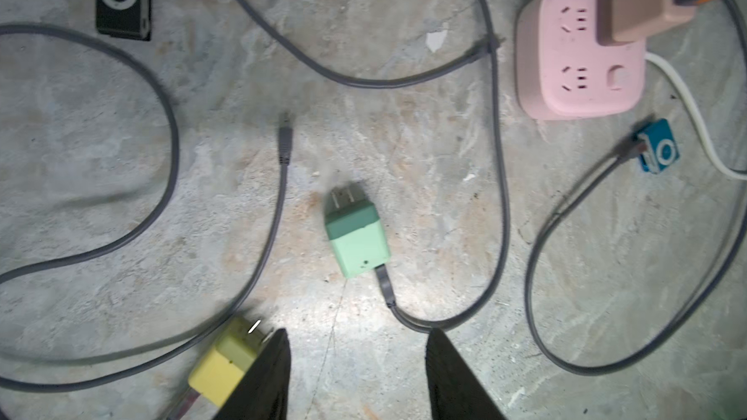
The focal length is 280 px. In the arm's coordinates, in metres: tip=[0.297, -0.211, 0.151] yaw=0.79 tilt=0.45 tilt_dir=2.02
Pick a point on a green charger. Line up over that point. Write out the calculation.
Green charger: at (357, 235)
Going straight down, the gripper lands at: (334, 243)
Gap right in the image ~ 0.018 m
Gap up in the image ~ 0.006 m
Image right, in the arm's axes = (cos(yaw), sin(yaw)) = (cos(0.79), sin(0.79)) = (0.704, 0.710)
Image up, in the arm's axes = (-sin(yaw), cos(yaw)) = (-0.710, 0.704)
Move = gap right * image right + gap up * image up = 0.018 * (0.704, 0.710) + 0.006 * (-0.710, 0.704) = (0.008, 0.017) m
New position = tip + move = (0.297, -0.211) + (0.008, 0.017) = (0.305, -0.194) m
Length of the move = sqrt(0.008**2 + 0.017**2) = 0.019 m
Lined up to begin with (within 0.02 m)? 0.019 < 0.02, so yes
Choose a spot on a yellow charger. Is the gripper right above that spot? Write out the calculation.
Yellow charger: at (222, 366)
Going straight down, the gripper lands at: (334, 243)
Gap right in the image ~ -0.080 m
Gap up in the image ~ -0.080 m
Image right, in the arm's axes = (cos(yaw), sin(yaw)) = (cos(0.79), sin(0.79)) = (0.704, 0.710)
Image up, in the arm's axes = (-sin(yaw), cos(yaw)) = (-0.710, 0.704)
Move = gap right * image right + gap up * image up = -0.080 * (0.704, 0.710) + (-0.080) * (-0.710, 0.704) = (0.000, -0.113) m
New position = tip + move = (0.297, -0.211) + (0.000, -0.113) = (0.297, -0.324) m
Length of the move = sqrt(0.000**2 + (-0.113)**2) = 0.113 m
Lined up (within 0.02 m)? 0.113 >= 0.02, so no
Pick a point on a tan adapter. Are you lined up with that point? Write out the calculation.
Tan adapter: at (645, 0)
Going straight down, the gripper lands at: (334, 243)
Gap right in the image ~ 0.205 m
Gap up in the image ~ 0.157 m
Image right, in the arm's axes = (cos(yaw), sin(yaw)) = (cos(0.79), sin(0.79)) = (0.704, 0.710)
Image up, in the arm's axes = (-sin(yaw), cos(yaw)) = (-0.710, 0.704)
Move = gap right * image right + gap up * image up = 0.205 * (0.704, 0.710) + 0.157 * (-0.710, 0.704) = (0.033, 0.256) m
New position = tip + move = (0.297, -0.211) + (0.033, 0.256) = (0.330, 0.045) m
Length of the move = sqrt(0.033**2 + 0.256**2) = 0.258 m
Lined up (within 0.02 m)? 0.258 >= 0.02, so no
